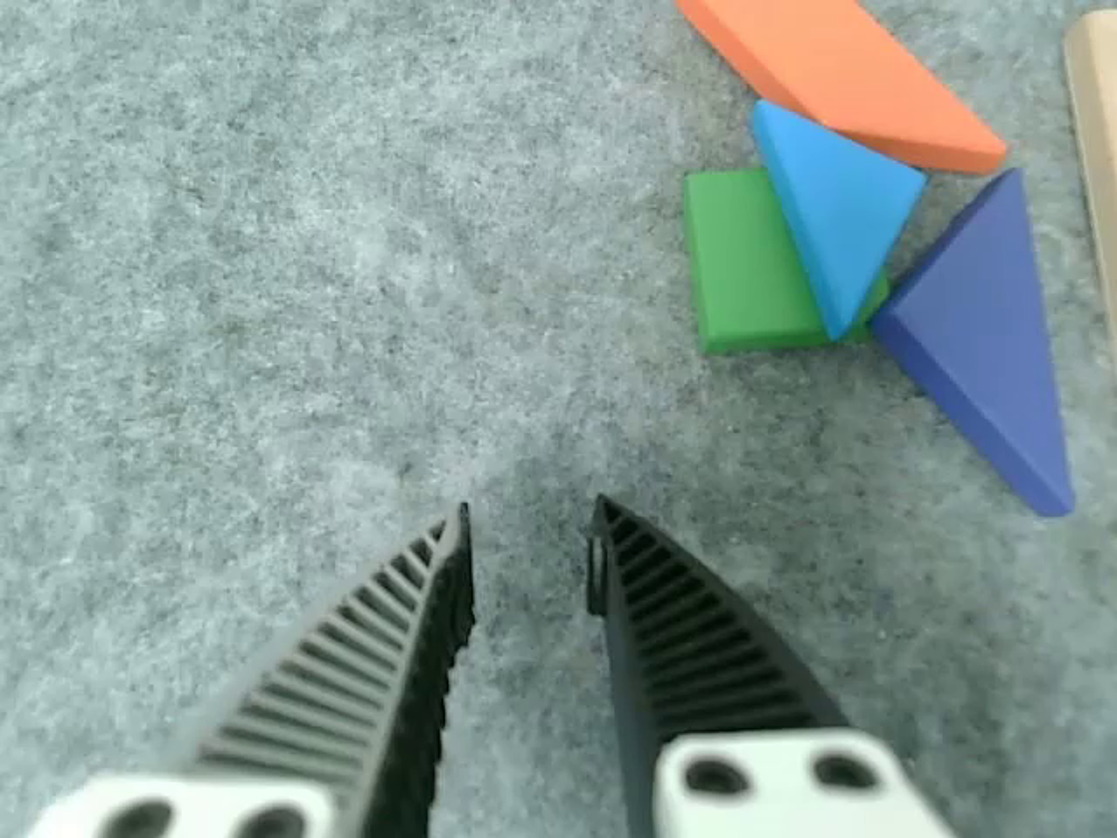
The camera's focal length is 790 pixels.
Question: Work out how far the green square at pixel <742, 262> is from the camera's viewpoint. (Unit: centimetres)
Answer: The green square at pixel <742, 262> sits about 14.3cm away.

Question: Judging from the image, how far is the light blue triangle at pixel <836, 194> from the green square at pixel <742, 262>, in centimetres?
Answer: Roughly 1.9cm in a straight line.

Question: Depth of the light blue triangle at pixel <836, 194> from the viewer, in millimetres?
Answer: About 137mm.

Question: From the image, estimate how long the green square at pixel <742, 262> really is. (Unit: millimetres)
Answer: 33mm.

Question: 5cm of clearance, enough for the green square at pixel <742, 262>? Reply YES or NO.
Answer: YES

